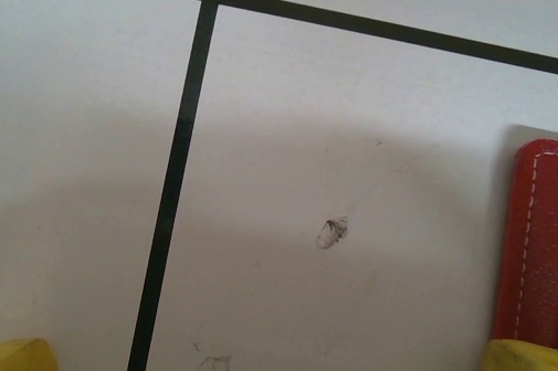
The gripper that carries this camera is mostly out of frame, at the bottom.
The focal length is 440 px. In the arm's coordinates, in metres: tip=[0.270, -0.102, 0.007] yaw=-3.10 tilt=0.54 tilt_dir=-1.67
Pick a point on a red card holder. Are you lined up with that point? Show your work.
Red card holder: at (532, 314)
Going straight down, the gripper lands at: (266, 357)
Error right in the image ≈ 0.058 m
Error up in the image ≈ 0.010 m
Image right, in the arm's axes = (cos(yaw), sin(yaw)) = (cos(-3.10), sin(-3.10)) = (-0.999, -0.042)
Image up, in the arm's axes = (-sin(yaw), cos(yaw)) = (0.042, -0.999)
Move = error right · image right + error up · image up = 0.058 · (-0.999, -0.042) + 0.010 · (0.042, -0.999) = (-0.058, -0.012) m
Goal = tip + move = (0.270, -0.102) + (-0.058, -0.012) = (0.212, -0.114) m
Length of the move = √((-0.058)² + (-0.012)²) = 0.059 m
Lined up (within 0.02 m)? 0.059 ≥ 0.02, so no
